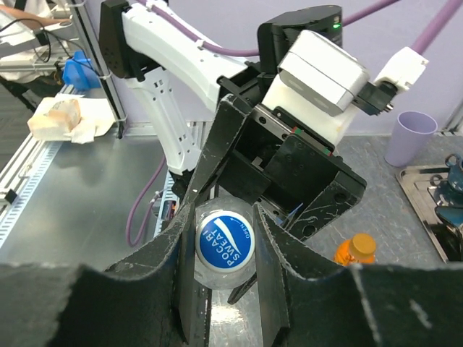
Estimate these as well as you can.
Would the small orange bottle at (x=357, y=249) need a longer hook than the blue-capped bottle at (x=226, y=241) to pull it in to the camera?
yes

From the camera's view, to catch the small orange bottle at (x=357, y=249) before it topples sideways into the blue-capped bottle at (x=226, y=241), put the support on its left or right side?
left

Would it be a mistake to say the blue-capped bottle at (x=226, y=241) is farther from the camera than the lilac cup at (x=415, y=128)?
yes

From the camera's viewpoint, on which side of the lilac cup at (x=415, y=128) is the blue-capped bottle at (x=226, y=241) located: right or left?
left

